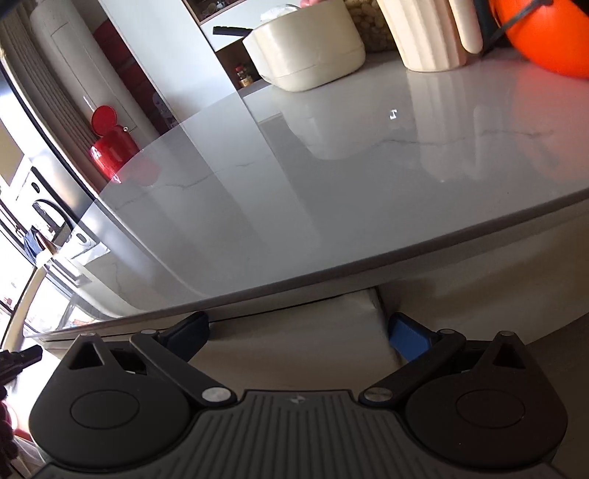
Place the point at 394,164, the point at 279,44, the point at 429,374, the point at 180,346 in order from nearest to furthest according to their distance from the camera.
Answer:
1. the point at 429,374
2. the point at 180,346
3. the point at 394,164
4. the point at 279,44

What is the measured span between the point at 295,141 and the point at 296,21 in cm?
17.3

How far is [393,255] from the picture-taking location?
0.334 ft

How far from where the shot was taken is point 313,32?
0.230 m

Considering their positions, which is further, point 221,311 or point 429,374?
point 221,311

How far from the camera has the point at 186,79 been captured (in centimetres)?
124.2

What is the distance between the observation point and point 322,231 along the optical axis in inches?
4.61

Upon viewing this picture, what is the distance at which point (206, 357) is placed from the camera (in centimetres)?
13.1

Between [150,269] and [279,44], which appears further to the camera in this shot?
[279,44]

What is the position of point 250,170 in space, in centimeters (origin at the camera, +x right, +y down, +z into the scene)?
(-3.3, -5.7, 18.4)

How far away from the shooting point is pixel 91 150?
1.118 meters

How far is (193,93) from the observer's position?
1.311 meters

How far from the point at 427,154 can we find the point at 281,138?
0.114 metres

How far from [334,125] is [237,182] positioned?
81 millimetres

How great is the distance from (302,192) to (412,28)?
20.9cm

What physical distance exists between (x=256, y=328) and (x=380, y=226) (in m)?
0.071

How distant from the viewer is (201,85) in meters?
1.278

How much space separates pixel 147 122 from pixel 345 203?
1.844 m

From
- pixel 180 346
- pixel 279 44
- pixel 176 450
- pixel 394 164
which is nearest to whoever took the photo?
pixel 176 450

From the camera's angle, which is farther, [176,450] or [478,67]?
[478,67]

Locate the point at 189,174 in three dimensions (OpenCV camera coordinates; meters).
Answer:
(-0.103, -0.073, 0.239)

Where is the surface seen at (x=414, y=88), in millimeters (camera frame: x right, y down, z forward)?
(99, -139, 188)

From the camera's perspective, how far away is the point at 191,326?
106mm
